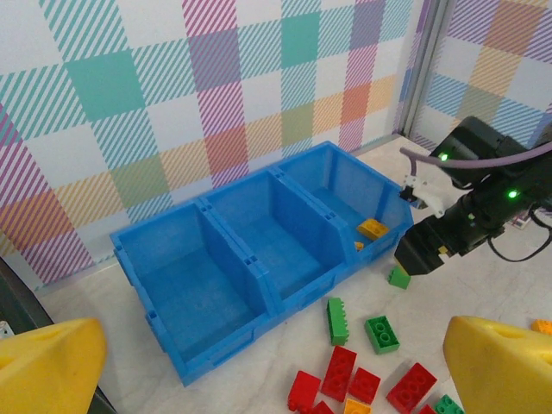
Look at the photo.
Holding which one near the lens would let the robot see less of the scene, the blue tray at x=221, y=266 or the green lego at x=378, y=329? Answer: The blue tray
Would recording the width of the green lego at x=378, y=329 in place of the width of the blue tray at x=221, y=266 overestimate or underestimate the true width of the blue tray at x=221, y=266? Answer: Underestimate
